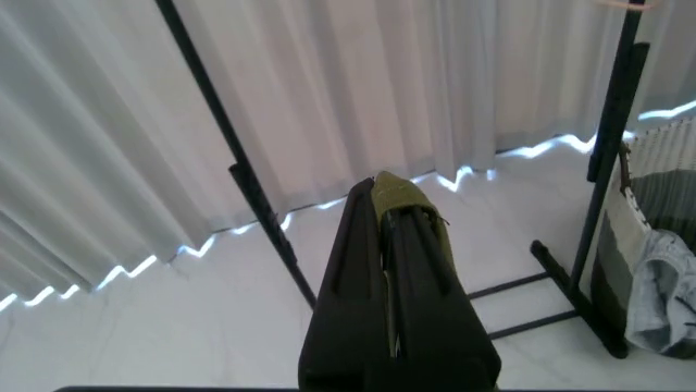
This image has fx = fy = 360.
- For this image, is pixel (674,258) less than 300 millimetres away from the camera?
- No.
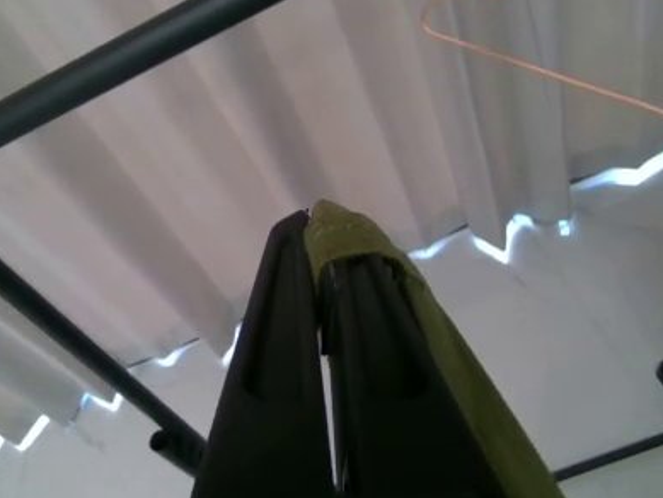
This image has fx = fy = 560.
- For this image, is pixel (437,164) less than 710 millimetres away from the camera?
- No.
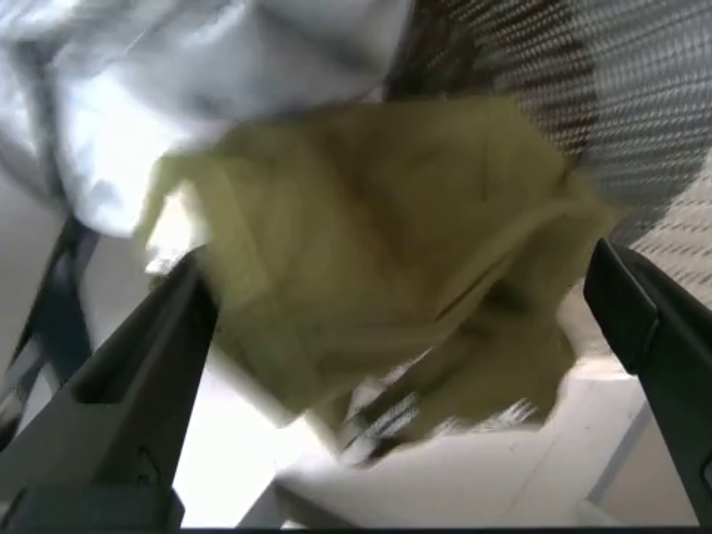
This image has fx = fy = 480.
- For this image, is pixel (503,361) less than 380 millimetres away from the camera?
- Yes.
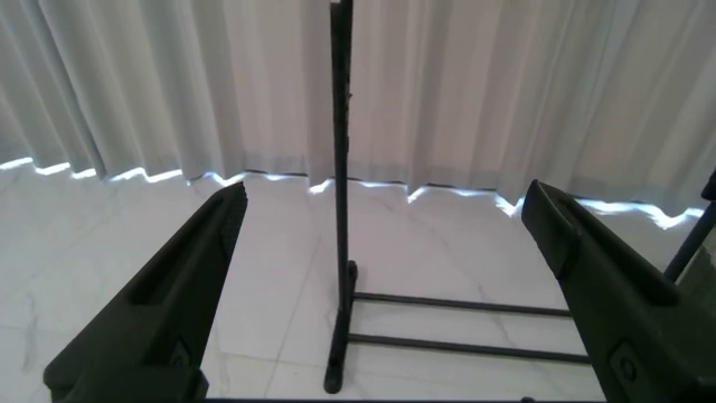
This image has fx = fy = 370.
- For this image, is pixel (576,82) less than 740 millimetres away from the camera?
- No.
